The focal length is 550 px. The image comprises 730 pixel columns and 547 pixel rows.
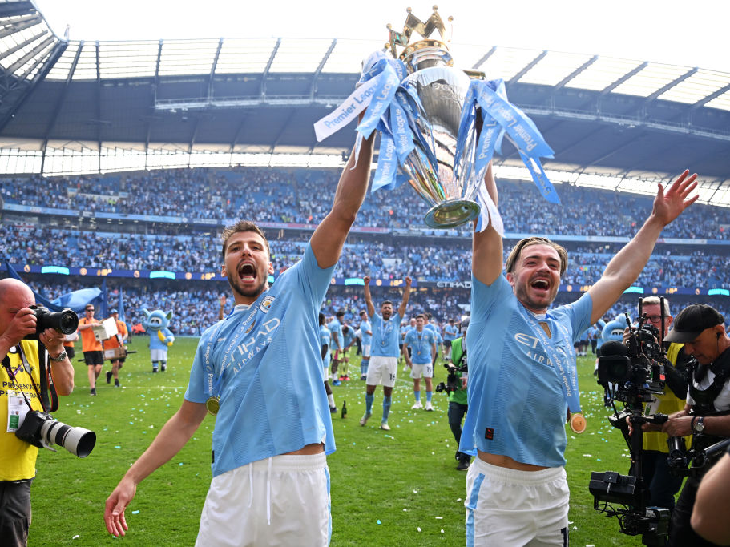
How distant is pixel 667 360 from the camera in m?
3.78

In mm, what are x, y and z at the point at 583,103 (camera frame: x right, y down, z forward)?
(15115, -11743, 38392)

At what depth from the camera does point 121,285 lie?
41.2 metres

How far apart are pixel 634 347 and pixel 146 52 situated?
1315 inches

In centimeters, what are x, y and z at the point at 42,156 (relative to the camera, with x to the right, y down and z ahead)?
(-2548, -925, 4327)

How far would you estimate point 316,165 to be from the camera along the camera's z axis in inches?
2042

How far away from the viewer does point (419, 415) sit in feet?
36.9

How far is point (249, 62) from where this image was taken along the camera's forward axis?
34050 mm

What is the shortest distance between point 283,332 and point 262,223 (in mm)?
45499

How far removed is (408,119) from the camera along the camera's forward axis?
2292mm

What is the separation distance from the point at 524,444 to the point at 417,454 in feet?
18.6

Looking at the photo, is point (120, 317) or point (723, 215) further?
point (723, 215)

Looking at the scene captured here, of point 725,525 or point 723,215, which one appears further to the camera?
point 723,215

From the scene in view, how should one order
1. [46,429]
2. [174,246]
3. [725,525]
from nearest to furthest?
[725,525] < [46,429] < [174,246]

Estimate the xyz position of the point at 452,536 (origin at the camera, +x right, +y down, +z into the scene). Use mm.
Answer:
(790, 2386, 5009)

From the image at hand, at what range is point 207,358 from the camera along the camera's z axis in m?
2.64

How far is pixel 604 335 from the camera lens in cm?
1179

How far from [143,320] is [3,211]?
15585 mm

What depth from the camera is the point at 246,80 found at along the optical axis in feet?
118

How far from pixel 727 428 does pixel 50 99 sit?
1564 inches

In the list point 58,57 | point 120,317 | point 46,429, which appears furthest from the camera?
point 120,317

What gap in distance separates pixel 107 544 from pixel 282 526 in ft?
11.5

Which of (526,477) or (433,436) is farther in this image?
(433,436)
